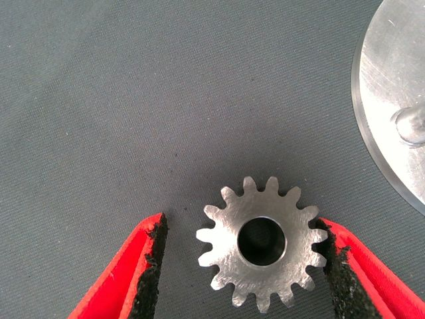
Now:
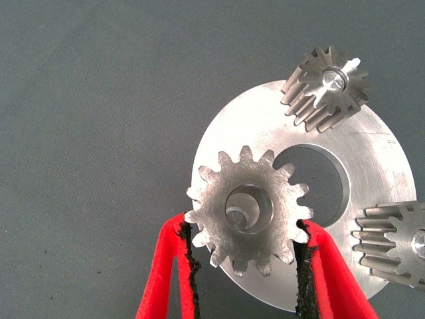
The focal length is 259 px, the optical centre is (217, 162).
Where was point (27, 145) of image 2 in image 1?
[149, 36]
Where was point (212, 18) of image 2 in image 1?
out of view
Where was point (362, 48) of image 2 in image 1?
out of view
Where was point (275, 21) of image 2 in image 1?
out of view
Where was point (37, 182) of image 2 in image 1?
[162, 76]
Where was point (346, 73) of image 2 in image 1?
out of view
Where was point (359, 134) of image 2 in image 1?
out of view
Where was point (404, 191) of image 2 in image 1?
out of view
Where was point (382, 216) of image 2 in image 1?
out of view
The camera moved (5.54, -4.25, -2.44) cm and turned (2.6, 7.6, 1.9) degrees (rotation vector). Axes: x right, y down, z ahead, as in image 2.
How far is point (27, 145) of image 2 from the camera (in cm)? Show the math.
Match in image 1: (149, 36)
Lens distortion: small
With the camera's turn undone = (149, 36) rotated by (-2.6, -7.6, -1.9) degrees = (108, 48)
Disparity in y = 48 - 145 = -97 px
Pixels from centre = 48 - 162 = -114 px
Depth = (focal length * move down - pixels from centre * move ahead) / disparity = (259 * (-4.25) - (-114) * (-2.44)) / (-97) = (-1100.75 - 278.16) / (-97) = -1378.91 / (-97) = 14.2 cm
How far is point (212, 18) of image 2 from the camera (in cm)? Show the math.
Match in image 1: out of view, so can't triangulate
Depth ≈ 17.3 cm
